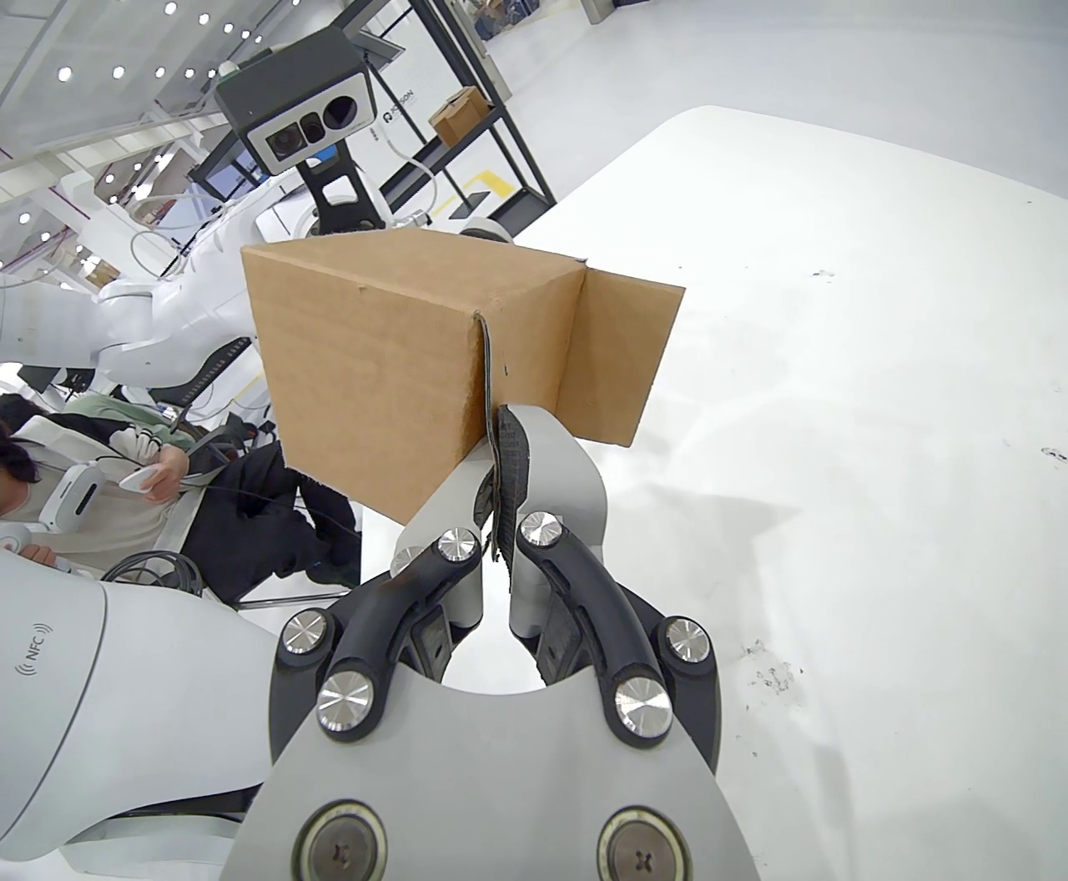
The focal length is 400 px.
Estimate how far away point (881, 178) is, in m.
0.286
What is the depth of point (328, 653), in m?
0.066
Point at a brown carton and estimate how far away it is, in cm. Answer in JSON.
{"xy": [465, 108], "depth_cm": 107.4}
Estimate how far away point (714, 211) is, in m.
0.379
